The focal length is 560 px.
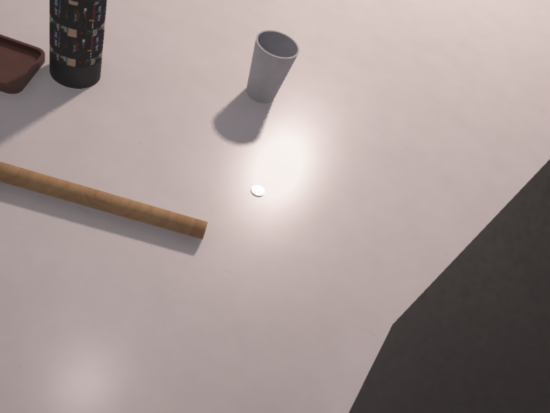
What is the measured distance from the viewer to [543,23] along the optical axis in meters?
1.559

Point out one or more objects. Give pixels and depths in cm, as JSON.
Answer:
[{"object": "coin", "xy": [257, 190], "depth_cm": 84.2}, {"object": "cup", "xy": [270, 65], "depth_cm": 90.8}]

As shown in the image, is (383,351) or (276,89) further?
(276,89)

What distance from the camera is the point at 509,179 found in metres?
1.051

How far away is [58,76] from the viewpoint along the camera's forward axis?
0.853 m

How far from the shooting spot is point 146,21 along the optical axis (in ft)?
3.366

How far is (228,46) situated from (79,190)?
1.526 feet

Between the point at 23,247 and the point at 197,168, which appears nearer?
the point at 23,247

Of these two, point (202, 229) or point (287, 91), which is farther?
point (287, 91)

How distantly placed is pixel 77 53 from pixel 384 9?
0.790 meters

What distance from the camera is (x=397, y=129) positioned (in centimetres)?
104.7

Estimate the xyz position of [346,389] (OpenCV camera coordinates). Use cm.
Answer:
(8.6, 22.1, 68.2)

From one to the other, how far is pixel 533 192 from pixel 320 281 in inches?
14.99

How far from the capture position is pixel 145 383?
0.615 m

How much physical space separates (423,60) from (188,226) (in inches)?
29.52

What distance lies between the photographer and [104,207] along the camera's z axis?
0.724 meters

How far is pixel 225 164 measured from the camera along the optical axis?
858mm

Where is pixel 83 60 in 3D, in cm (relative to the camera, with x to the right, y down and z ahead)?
(-28.3, -21.5, 83.1)
